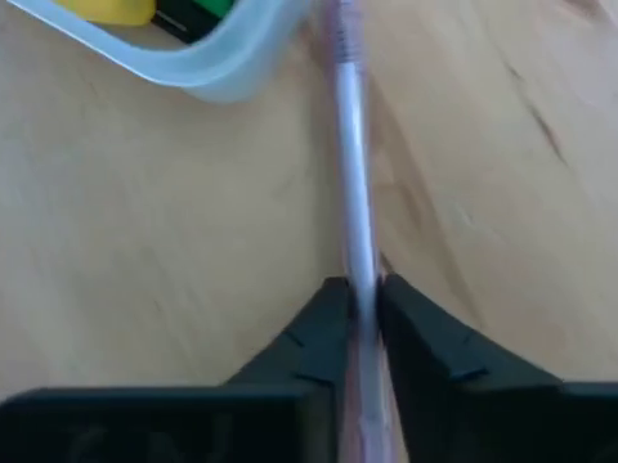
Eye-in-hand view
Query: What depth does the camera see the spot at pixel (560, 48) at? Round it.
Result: About 8 centimetres.
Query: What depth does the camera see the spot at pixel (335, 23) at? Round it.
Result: About 8 centimetres.
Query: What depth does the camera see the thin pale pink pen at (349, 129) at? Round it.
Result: About 8 centimetres.
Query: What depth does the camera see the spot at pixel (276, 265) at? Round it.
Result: About 8 centimetres.
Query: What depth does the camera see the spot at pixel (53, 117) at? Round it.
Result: About 8 centimetres.
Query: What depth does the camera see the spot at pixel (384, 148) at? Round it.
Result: About 8 centimetres.
